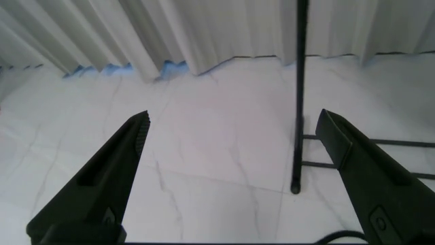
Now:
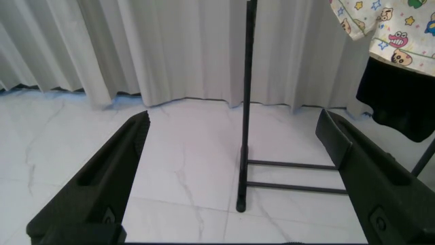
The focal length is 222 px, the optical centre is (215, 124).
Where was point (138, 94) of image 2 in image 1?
[185, 62]
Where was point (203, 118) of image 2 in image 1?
[253, 82]
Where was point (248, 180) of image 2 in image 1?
[303, 159]
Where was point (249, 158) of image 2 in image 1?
[305, 132]
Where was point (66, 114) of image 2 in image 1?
[124, 90]
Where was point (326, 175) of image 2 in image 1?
[399, 152]
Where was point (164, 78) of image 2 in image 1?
[208, 42]
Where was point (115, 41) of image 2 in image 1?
[150, 12]
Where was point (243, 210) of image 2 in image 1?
[298, 192]
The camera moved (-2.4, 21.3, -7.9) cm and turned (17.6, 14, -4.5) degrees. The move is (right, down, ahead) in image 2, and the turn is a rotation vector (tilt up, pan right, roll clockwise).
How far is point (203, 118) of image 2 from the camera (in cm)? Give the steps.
Same point in image 1: (253, 82)
Lens distortion: small
Corrected for the turn = (253, 82) rotated by (-17.6, -14, 4.5) degrees = (198, 152)
Shift in y = 152 - 118 = 34 px
Pixels from centre = 152 - 124 = 28 px
Depth = (focal length × move down - pixels from centre × move ahead) / shift = (222 × 21.3 - 28 × (-7.9)) / 34 = (4728.6 - (-221.2)) / 34 = 4949.8 / 34 = 145.6 cm
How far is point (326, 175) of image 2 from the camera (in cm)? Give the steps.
Same point in image 1: (399, 152)
Lens distortion: small
Corrected for the turn = (399, 152) rotated by (-17.6, -14, 4.5) degrees = (328, 228)
Shift in y = 228 - 175 = 53 px
Pixels from centre = 228 - 124 = 104 px
Depth = (focal length × move down - pixels from centre × move ahead) / shift = (222 × 21.3 - 104 × (-7.9)) / 53 = (4728.6 - (-821.6)) / 53 = 5550.2 / 53 = 104.7 cm
